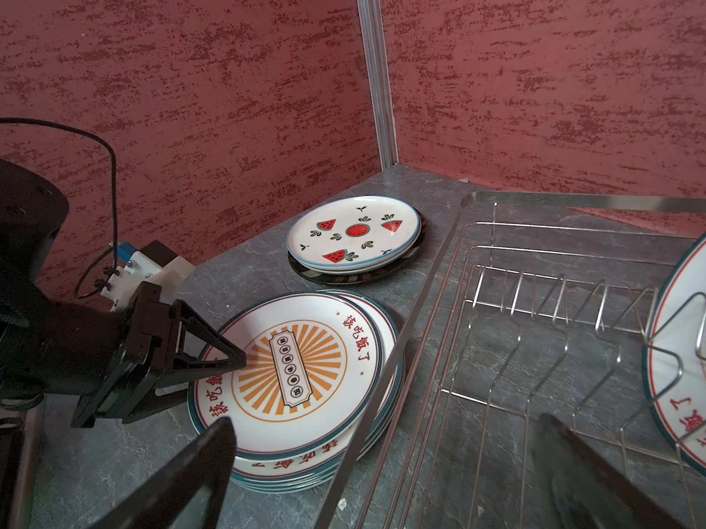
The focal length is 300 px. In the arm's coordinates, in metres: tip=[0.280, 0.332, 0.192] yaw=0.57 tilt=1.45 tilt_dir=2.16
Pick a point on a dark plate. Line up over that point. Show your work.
Dark plate: at (312, 275)
Going straight down, the gripper lands: below the image
Offset right in the image ≈ -0.114 m
Offset up in the image ≈ 0.295 m
Image right, in the arm's axes = (cos(yaw), sin(yaw)) = (cos(0.57), sin(0.57)) = (0.842, 0.540)
Image up, in the arm's axes = (-sin(yaw), cos(yaw)) = (-0.540, 0.842)
Move = offset right · image right + offset up · image up = -0.114 · (0.842, 0.540) + 0.295 · (-0.540, 0.842) = (-0.255, 0.187) m
New position = tip + move = (0.280, 0.332) + (-0.255, 0.187) = (0.025, 0.519) m
Length of the move = √((-0.255)² + 0.187²) = 0.316 m
Lined up before moving (within 0.02 m)? 0.316 ≥ 0.02, so no
